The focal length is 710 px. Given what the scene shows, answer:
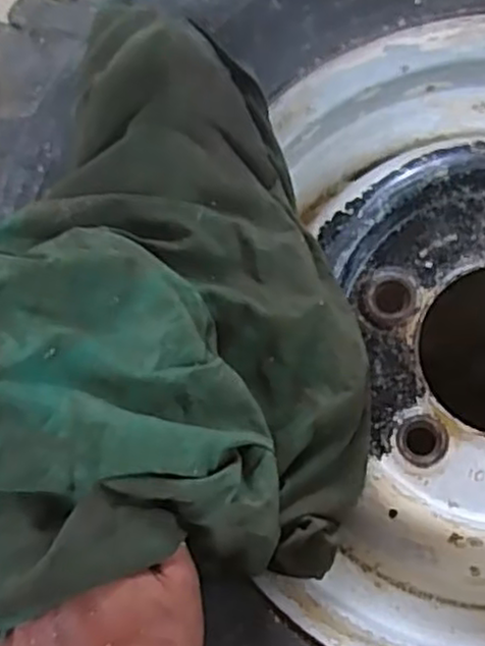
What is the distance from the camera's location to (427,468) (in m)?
0.45

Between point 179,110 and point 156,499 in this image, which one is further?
point 179,110

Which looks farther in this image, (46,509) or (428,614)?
(428,614)

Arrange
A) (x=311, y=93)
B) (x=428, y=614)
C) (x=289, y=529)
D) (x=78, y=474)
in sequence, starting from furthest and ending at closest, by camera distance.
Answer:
(x=311, y=93) → (x=428, y=614) → (x=289, y=529) → (x=78, y=474)

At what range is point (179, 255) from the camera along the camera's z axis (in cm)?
43.2

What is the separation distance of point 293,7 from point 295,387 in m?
0.25

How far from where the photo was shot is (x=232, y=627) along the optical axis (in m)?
0.39

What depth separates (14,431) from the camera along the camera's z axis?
13.57 inches

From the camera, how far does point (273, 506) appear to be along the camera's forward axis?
1.223 feet

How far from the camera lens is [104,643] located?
0.34m

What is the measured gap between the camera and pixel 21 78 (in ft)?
1.65

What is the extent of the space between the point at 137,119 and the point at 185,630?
0.30 meters

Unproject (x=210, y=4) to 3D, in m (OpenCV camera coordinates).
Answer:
(-0.019, -0.194, 0.487)

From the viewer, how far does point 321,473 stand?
413 millimetres

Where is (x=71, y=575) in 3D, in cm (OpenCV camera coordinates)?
(-8.5, 12.5, 34.1)

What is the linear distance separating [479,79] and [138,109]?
244 mm

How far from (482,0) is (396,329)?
22.3 centimetres

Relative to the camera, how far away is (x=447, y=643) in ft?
1.39

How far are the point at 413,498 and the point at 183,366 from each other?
0.17m

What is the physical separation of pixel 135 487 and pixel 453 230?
0.28 meters

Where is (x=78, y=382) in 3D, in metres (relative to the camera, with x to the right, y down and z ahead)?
(-0.083, 0.031, 0.365)

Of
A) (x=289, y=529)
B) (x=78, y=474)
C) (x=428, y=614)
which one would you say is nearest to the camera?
(x=78, y=474)
